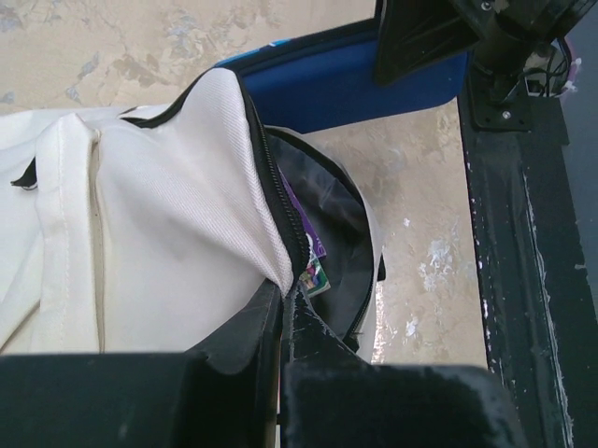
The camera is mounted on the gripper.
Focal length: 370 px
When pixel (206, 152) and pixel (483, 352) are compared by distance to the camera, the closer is pixel (206, 152).
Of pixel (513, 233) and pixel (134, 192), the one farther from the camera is pixel (513, 233).
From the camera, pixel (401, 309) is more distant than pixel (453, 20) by 0.142 meters.
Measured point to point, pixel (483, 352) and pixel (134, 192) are 0.335 meters apart.
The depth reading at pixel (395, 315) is 0.353 meters.
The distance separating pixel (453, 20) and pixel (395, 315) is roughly 0.252 meters.
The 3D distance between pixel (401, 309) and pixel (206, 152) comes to 0.265 meters.
